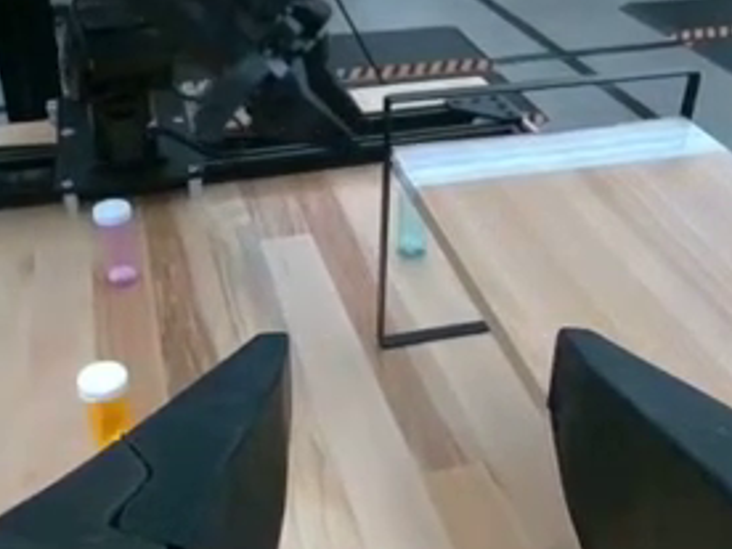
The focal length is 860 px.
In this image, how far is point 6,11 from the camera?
101.2 centimetres

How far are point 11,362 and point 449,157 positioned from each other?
1.039 feet

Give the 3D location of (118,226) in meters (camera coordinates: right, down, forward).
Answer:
(-0.180, -0.035, 0.620)

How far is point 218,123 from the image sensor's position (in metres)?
0.522

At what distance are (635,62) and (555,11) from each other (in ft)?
2.305

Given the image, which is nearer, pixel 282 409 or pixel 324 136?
pixel 282 409

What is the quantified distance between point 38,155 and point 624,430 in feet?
2.589

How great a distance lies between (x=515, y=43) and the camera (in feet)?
11.693

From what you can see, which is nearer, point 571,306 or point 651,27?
point 571,306

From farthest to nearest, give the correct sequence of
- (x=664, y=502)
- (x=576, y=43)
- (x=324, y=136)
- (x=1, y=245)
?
(x=576, y=43)
(x=1, y=245)
(x=324, y=136)
(x=664, y=502)

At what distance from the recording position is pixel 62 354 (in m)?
0.576

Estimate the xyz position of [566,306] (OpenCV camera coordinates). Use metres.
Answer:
(0.088, 0.013, 0.383)

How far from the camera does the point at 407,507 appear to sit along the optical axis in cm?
47.6

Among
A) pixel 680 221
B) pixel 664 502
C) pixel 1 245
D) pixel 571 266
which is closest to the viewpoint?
pixel 664 502

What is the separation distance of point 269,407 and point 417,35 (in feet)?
12.102

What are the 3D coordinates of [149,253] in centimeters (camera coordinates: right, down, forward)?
(-17.2, -1.7, 68.1)

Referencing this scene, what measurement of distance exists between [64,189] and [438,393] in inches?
14.91

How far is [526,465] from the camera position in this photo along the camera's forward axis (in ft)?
1.648

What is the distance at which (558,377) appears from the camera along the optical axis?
10.4 centimetres

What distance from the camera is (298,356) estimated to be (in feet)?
1.899

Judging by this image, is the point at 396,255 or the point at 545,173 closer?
the point at 545,173

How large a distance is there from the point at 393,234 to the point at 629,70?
2904mm

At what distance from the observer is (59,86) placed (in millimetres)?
1093
